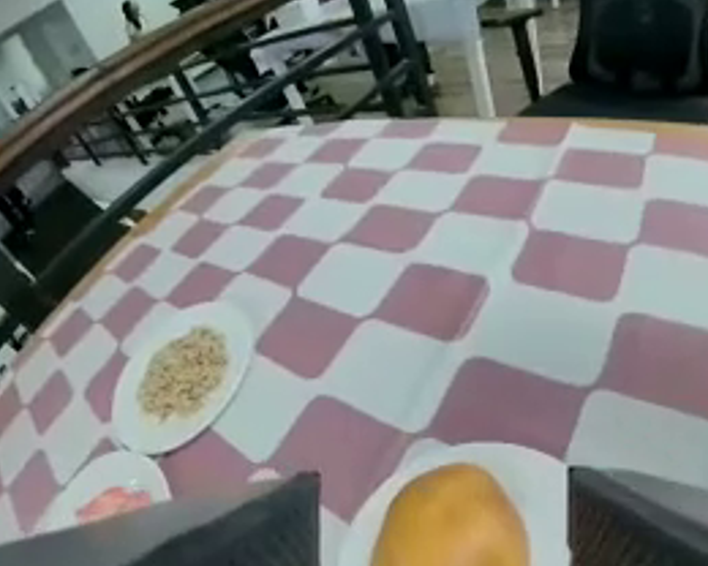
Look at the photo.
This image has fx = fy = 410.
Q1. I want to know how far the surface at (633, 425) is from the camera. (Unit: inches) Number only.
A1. 7.6

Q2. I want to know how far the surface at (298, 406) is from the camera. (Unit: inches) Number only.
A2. 11.9

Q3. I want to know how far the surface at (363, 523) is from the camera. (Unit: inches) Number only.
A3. 8.4

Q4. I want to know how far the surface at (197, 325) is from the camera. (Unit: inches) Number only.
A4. 15.8

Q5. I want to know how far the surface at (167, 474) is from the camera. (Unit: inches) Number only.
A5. 11.8

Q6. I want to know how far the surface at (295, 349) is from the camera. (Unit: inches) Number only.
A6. 13.4

